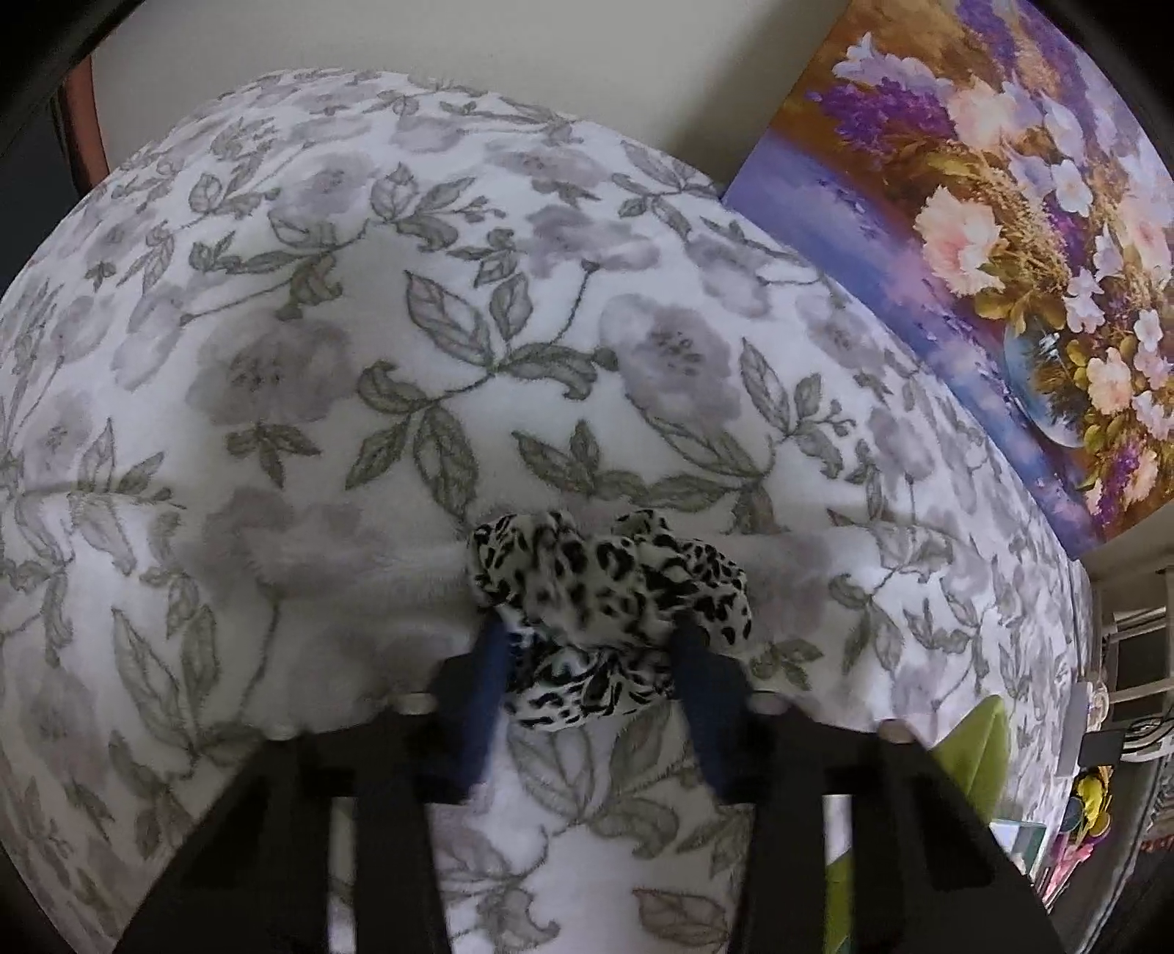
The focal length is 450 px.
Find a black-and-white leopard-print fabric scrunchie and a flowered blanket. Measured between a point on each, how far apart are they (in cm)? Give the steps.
Black-and-white leopard-print fabric scrunchie: at (588, 607), depth ≈ 10.5 cm
Flowered blanket: at (352, 319), depth ≈ 15.0 cm
Difference across the image ≈ 13.4 cm
Depth difference = 15.0 − 10.5 = 4.5 cm
Straight-line distance = √(difference across the image² + depth difference²) = √(13.4² + 4.5²) = 14.1 cm
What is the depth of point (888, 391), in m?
0.231
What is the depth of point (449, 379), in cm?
15.4
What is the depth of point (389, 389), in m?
0.146
